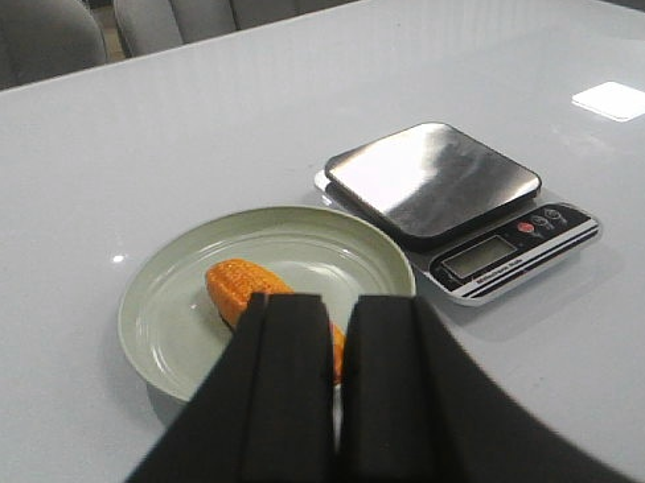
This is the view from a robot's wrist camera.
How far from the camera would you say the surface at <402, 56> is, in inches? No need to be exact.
Close to 33 inches.

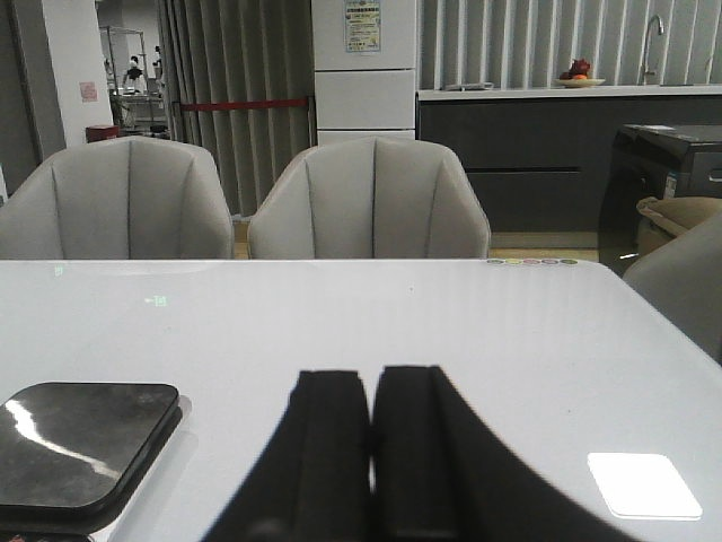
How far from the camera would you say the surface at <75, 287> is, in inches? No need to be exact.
Close to 32 inches.

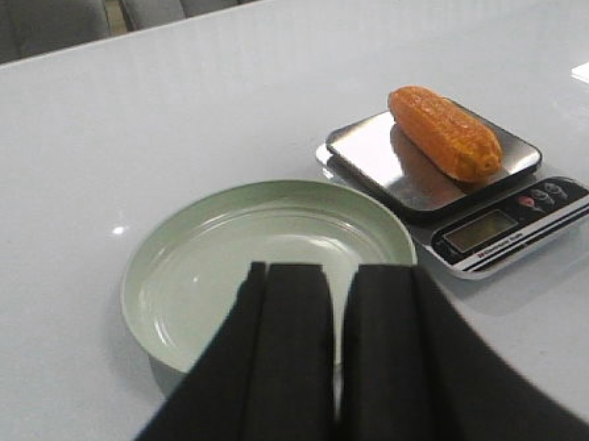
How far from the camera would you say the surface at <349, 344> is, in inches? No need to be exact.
Close to 4 inches.

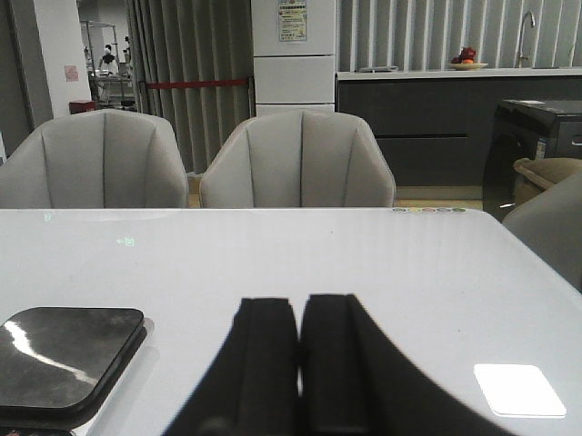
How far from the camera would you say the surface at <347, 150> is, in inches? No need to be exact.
Close to 45 inches.

